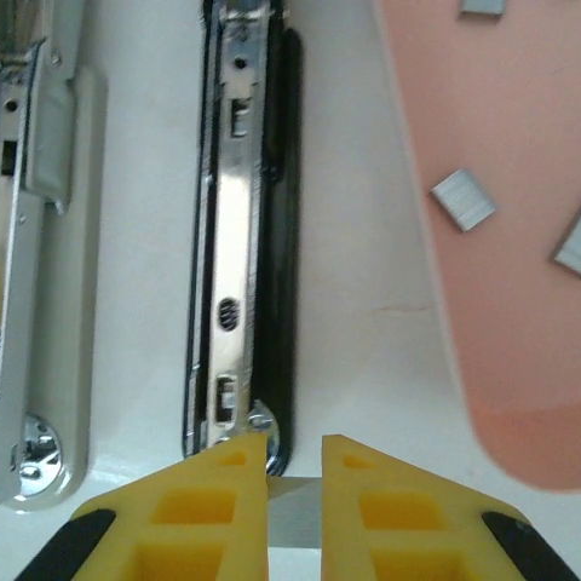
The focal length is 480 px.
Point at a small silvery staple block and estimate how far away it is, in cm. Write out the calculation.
Location: (295, 510)
Edges: (295, 477), (295, 547)
Apparent span = 547 − 477 = 70 px
True span ≈ 1.5 cm
Distance = focal length × true span / apparent span = 480 × 1.5 / 70 = 10.3 cm
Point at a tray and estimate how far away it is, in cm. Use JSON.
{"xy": [535, 364], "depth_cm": 15.0}
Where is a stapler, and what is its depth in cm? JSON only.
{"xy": [239, 242], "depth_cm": 13.3}
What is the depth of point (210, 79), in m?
0.134
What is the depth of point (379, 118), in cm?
15.6
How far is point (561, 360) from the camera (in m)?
0.150
